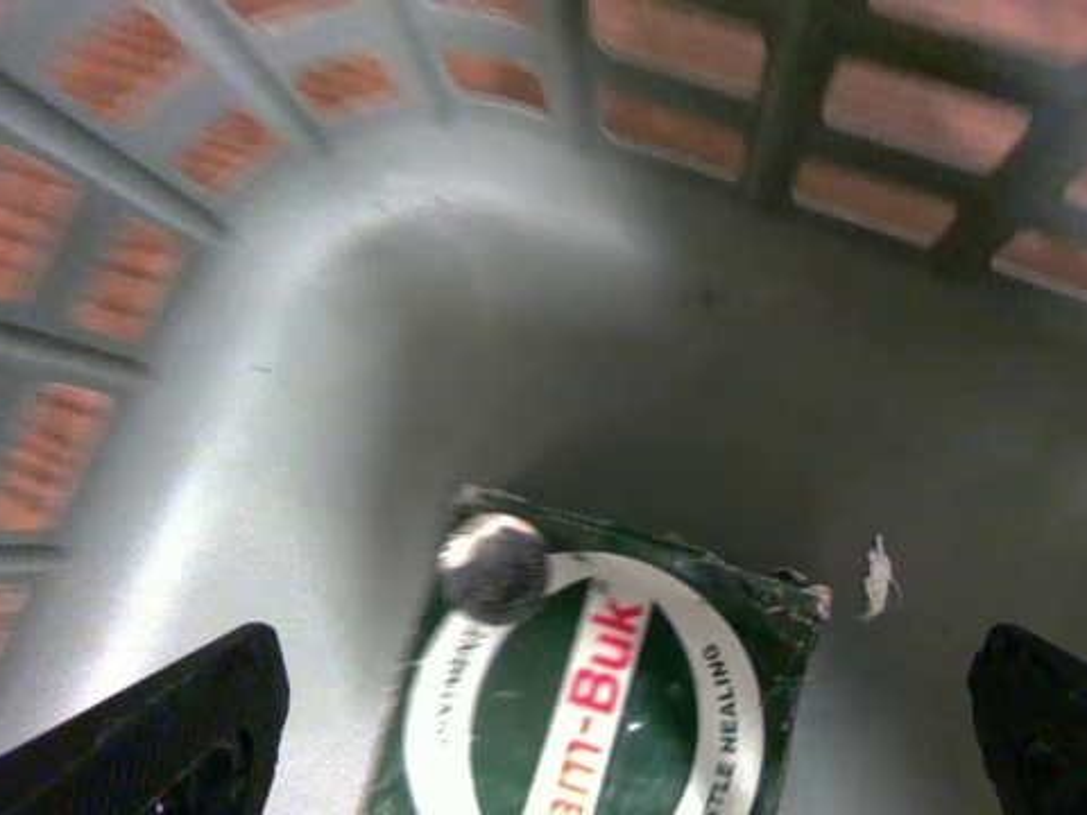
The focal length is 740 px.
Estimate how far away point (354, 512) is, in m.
0.144
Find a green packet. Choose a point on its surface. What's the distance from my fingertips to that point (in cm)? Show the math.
Where the fingertips would meet: pixel (615, 669), depth ≈ 9.5 cm
Green packet: pixel (608, 709), depth ≈ 11.6 cm
Ahead = object depth - fingertip depth = 11.6 - 9.5 = 2.1 cm
Right of the fingertips ≈ -0.1 cm
Down from the fingertips ≈ 1.4 cm
Distance = sqrt(ahead^2 + right^2 + down^2) = sqrt(2.1^2 + (-0.1)^2 + 1.4^2) = 2.5 cm
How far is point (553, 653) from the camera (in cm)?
11.8
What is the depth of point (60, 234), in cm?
11.1
